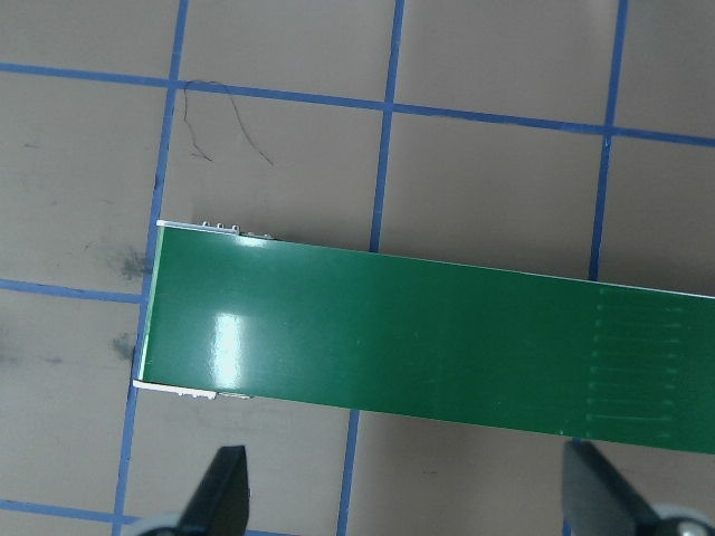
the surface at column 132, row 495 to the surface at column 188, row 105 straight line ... 432 millimetres.
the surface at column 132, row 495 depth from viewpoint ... 557 millimetres.
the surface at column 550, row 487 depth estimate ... 558 millimetres.
